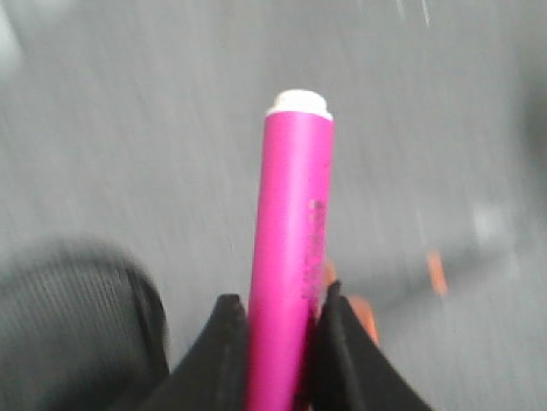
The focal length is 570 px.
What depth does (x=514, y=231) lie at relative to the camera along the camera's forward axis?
37.2 cm

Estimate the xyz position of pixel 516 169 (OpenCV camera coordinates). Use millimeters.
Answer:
(174, -26, 410)

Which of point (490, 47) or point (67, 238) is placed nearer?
point (67, 238)

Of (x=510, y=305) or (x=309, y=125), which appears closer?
(x=309, y=125)

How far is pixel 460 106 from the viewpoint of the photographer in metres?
0.46

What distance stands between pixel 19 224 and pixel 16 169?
5.4 centimetres

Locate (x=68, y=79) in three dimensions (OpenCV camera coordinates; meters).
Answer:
(-0.175, -0.107, 0.492)

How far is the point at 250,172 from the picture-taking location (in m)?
0.42

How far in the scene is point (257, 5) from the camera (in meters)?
0.56

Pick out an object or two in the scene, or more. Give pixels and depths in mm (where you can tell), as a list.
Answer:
- bin (44, 355)
- pen (289, 269): 105 mm

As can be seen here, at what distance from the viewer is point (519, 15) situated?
0.54 m

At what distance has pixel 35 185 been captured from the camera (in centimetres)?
41.4

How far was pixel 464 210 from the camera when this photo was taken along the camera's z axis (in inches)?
15.17

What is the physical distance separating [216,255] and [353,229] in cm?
9.1

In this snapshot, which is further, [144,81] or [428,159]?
[144,81]

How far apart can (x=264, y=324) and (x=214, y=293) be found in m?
0.25

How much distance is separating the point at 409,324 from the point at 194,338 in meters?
0.12

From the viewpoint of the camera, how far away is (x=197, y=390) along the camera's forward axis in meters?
0.08
